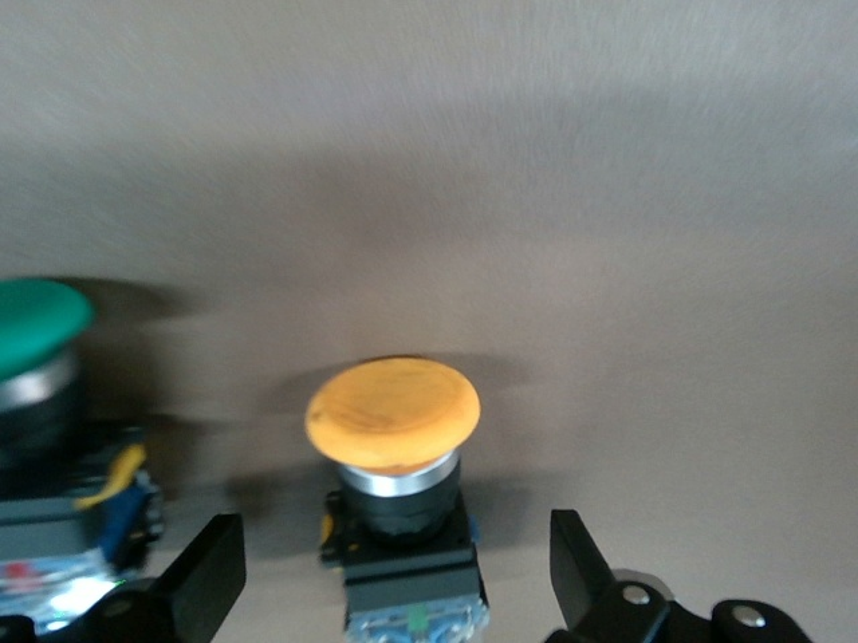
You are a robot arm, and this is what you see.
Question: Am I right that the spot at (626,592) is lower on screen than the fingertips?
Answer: Yes.

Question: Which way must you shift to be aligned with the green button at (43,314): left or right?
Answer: Left for the green button at (43,314).

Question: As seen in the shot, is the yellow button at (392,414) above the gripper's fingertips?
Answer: Yes.

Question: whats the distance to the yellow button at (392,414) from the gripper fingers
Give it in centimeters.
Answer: The gap is 6.8 cm.

